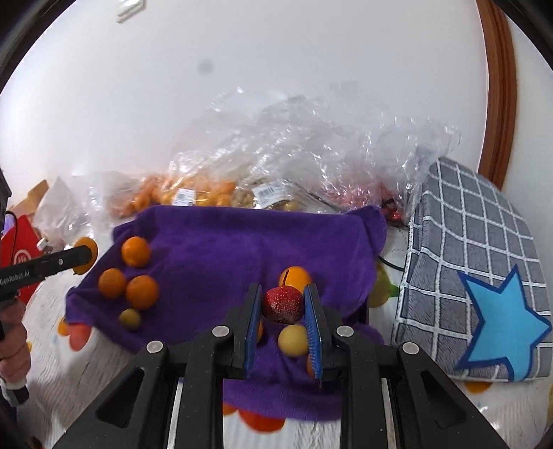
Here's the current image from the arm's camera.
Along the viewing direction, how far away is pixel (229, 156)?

372 millimeters

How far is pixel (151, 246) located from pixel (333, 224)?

264 millimeters

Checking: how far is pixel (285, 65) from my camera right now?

318 millimeters

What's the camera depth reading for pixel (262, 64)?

321 millimeters

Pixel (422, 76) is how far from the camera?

274 millimeters

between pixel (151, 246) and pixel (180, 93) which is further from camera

Pixel (180, 93)

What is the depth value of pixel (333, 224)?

252 millimeters

